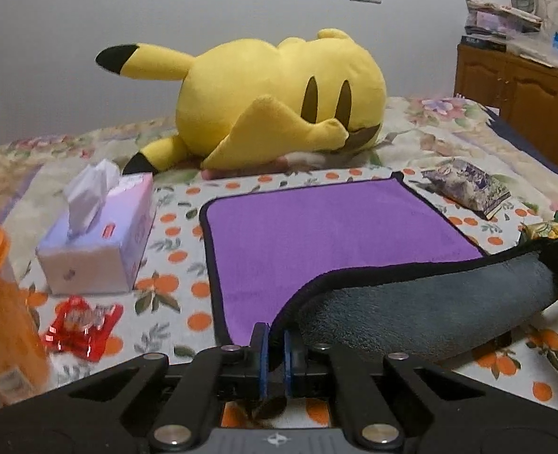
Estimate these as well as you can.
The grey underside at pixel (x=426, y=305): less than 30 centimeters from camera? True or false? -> True
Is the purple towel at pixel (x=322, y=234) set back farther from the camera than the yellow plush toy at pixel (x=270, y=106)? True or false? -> False
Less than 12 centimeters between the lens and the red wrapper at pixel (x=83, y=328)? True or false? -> False
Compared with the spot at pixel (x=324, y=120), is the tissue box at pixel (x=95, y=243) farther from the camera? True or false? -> False
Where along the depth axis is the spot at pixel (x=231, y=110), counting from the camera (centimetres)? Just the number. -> 53.2
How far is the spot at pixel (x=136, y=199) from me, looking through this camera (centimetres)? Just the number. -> 35.0
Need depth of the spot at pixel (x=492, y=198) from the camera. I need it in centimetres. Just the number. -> 45.7
